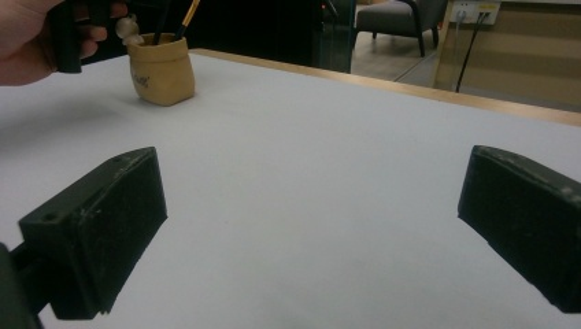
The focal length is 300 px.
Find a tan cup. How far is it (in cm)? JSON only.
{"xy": [162, 71], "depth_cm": 36.7}
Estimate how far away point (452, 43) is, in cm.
134.9
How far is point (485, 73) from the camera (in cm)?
132.2
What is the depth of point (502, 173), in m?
0.075
